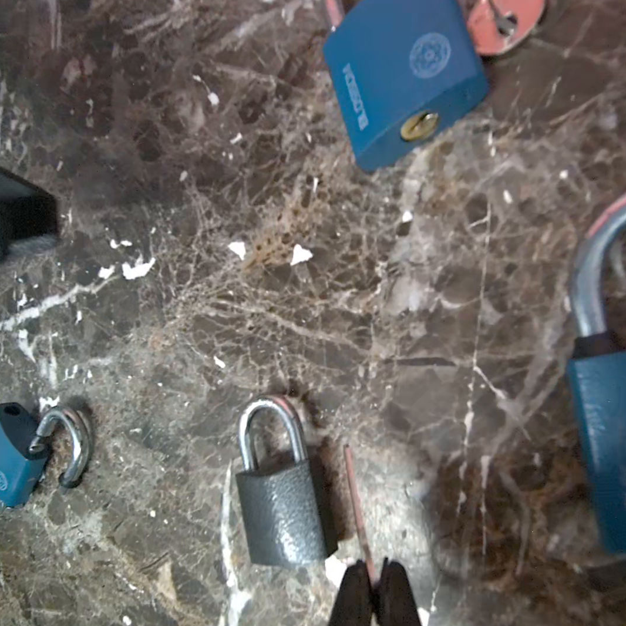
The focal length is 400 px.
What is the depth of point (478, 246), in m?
0.11
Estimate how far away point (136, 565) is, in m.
0.17
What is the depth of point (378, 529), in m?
0.12
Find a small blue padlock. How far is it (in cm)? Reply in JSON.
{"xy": [403, 61], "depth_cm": 9.9}
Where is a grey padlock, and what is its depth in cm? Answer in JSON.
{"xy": [286, 511], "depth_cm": 12.3}
